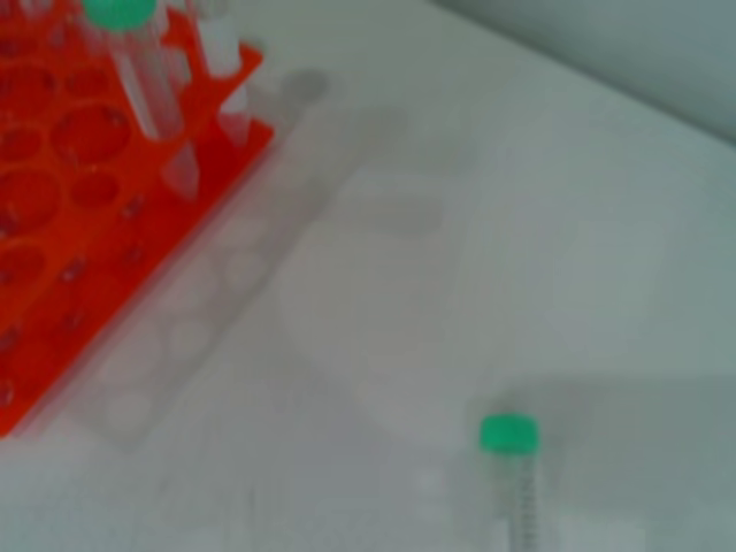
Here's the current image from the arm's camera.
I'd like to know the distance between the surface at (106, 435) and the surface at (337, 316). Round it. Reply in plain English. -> The distance is about 11 cm.
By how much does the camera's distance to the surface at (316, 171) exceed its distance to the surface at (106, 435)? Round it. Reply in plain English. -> Something like 7 cm.
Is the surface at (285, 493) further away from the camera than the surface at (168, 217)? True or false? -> False.
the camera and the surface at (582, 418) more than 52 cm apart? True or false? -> False.
